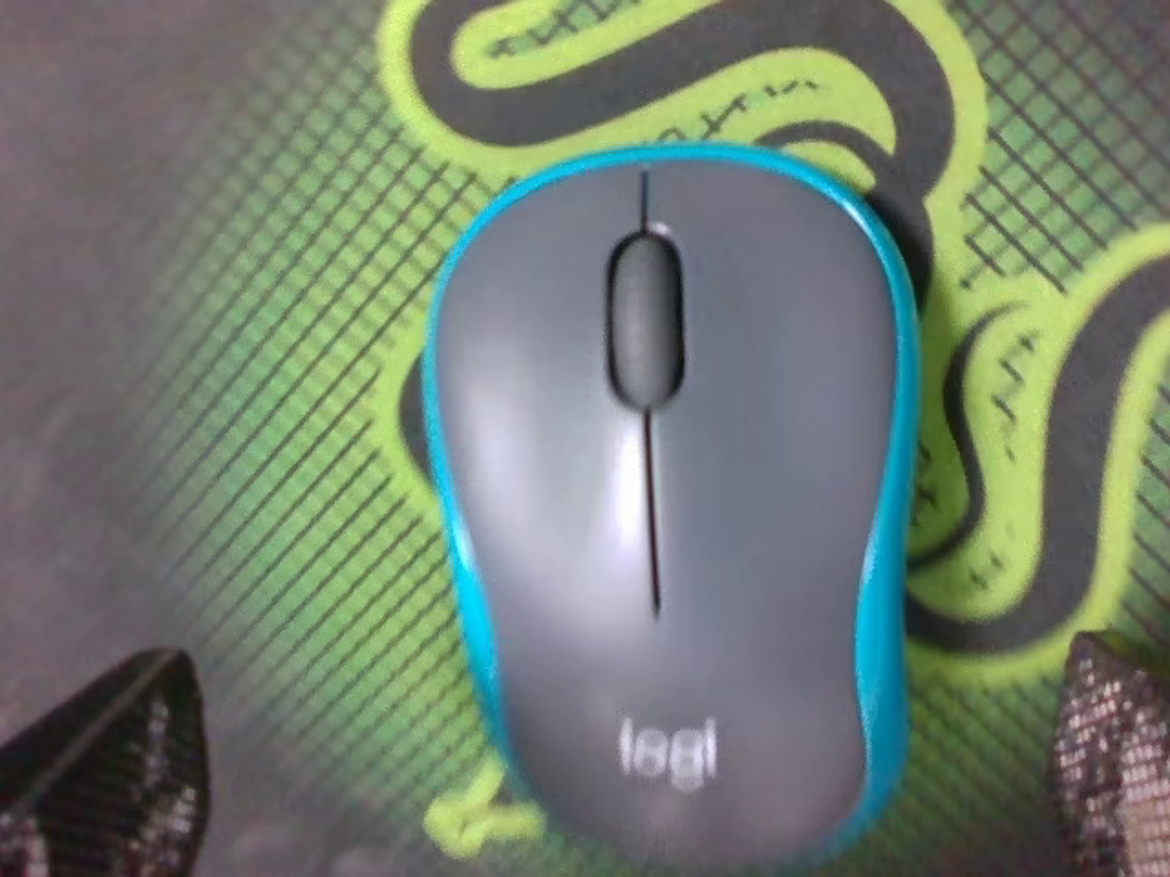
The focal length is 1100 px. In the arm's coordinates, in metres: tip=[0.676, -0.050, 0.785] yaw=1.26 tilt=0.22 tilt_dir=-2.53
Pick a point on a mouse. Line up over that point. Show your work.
Mouse: pixel (671, 366)
Going straight down, the gripper lands at: (628, 711)
Offset right in the image ≈ 0.004 m
Offset up in the image ≈ 0.038 m
Image right, in the arm's axes = (cos(yaw), sin(yaw)) = (cos(1.26), sin(1.26)) = (0.306, 0.952)
Image up, in the arm's axes = (-sin(yaw), cos(yaw)) = (-0.952, 0.306)
Move = offset right × image right + offset up × image up = 0.004 × (0.306, 0.952) + 0.038 × (-0.952, 0.306) = (-0.035, 0.015) m
Goal = tip + move = (0.676, -0.050) + (-0.035, 0.015) = (0.641, -0.035) m
Length of the move = √((-0.035)² + 0.015²) = 0.038 m
Lined up already (within 0.02 m)? 0.038 ≥ 0.02, so no
